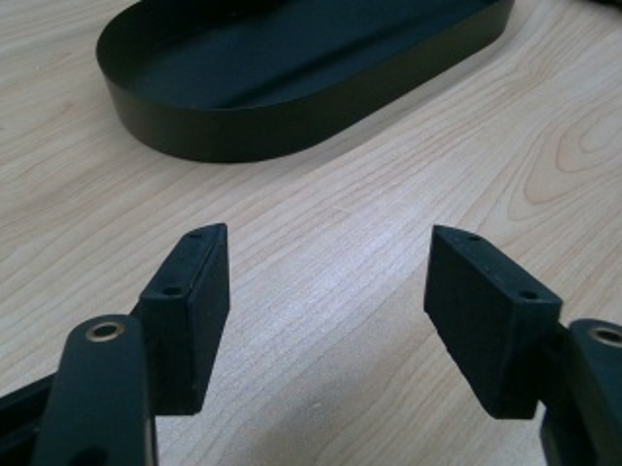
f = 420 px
Estimate how far from the lens the surface at x=498, y=80 is. Measure in inches.
Answer: 9.9
Estimate how far from the lens the surface at x=240, y=414 is. Measure in inches.
Answer: 5.2
Estimate how far from the lens the surface at x=541, y=385 is. Measure in inches.
Answer: 2.9
Estimate how far from the lens the surface at x=144, y=51 is. Measure in inches.
Answer: 10.1
